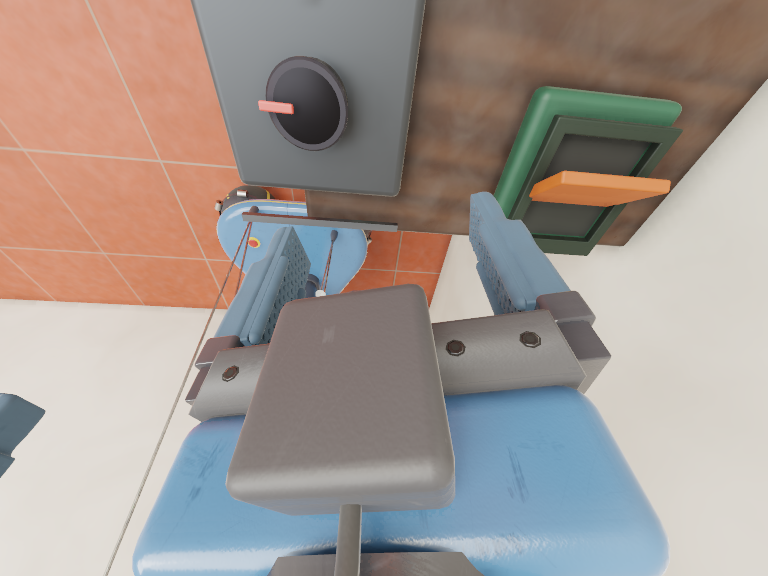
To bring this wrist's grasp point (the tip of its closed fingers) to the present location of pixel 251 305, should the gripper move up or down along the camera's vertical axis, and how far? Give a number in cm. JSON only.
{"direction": "down", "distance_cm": 3.8}

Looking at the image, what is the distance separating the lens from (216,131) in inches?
40.20

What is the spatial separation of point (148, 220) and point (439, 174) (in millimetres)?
1489

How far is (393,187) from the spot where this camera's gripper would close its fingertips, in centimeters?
21.1

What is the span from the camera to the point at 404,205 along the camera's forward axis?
15.50 inches

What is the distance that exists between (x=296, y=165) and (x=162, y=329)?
69.10 inches

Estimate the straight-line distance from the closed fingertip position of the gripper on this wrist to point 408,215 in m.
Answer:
0.264

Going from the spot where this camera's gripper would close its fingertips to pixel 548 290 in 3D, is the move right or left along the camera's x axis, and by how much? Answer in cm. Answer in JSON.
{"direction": "right", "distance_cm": 5.3}

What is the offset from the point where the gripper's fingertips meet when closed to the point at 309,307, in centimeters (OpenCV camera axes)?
(-1.5, 3.5, -9.8)

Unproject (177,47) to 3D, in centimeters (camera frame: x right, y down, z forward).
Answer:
(-64.2, -74.7, 85.6)

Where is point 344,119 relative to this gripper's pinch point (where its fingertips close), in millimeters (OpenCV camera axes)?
(-36, -126, 103)

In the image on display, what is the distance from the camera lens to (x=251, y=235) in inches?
40.31

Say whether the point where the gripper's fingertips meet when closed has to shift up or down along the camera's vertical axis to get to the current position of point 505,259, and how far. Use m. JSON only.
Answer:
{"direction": "down", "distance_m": 0.021}

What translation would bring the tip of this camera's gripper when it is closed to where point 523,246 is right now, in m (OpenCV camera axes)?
(0.053, 0.016, -0.051)

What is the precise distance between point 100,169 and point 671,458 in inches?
72.43

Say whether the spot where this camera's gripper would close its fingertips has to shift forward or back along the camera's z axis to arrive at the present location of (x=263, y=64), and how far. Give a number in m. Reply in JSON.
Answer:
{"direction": "forward", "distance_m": 0.103}

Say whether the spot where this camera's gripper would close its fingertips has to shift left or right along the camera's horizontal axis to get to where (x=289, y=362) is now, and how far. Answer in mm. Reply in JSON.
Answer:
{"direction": "left", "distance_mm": 16}

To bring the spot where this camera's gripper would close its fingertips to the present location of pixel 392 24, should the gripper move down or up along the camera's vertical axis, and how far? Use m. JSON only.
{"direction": "up", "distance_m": 0.199}

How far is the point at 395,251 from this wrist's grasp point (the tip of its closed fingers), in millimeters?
1277

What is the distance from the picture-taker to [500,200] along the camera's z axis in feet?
1.187
